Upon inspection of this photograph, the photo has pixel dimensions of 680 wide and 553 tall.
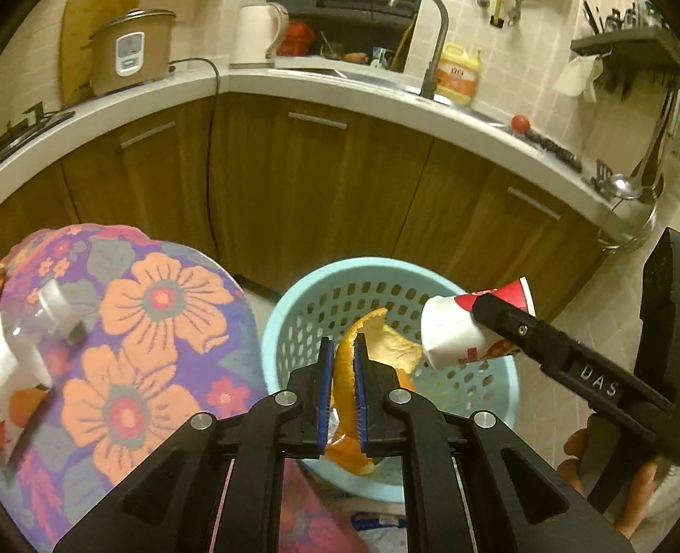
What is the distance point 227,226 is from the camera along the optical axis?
0.81 meters

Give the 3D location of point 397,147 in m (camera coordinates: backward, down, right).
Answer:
(-0.501, -0.260, 0.116)

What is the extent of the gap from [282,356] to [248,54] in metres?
0.86

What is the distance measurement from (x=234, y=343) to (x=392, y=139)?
48.9cm

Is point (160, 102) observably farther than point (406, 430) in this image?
Yes

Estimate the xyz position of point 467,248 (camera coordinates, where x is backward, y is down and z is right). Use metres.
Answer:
(-0.582, -0.065, 0.293)

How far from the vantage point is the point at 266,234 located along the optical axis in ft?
2.64

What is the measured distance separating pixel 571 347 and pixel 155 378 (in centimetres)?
22.3

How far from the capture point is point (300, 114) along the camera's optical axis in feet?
1.71

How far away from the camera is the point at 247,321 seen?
19.7 centimetres

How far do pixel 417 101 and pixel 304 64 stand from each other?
2.293 feet

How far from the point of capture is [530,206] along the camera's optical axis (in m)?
0.45

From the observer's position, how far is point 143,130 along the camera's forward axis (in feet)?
1.24

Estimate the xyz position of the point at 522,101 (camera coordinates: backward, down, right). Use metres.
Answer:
(-0.680, -0.647, 0.666)

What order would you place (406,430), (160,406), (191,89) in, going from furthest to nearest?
1. (191,89)
2. (160,406)
3. (406,430)

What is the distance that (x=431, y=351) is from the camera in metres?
0.16

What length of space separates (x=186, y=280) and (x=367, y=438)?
7.41 inches

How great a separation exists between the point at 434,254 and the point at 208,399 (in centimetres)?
59.3

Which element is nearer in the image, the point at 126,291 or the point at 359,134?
the point at 126,291

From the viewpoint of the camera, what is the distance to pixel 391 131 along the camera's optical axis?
1.586 feet

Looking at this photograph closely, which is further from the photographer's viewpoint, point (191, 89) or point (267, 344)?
point (191, 89)

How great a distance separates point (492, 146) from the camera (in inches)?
16.02

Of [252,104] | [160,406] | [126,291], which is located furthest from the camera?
[252,104]
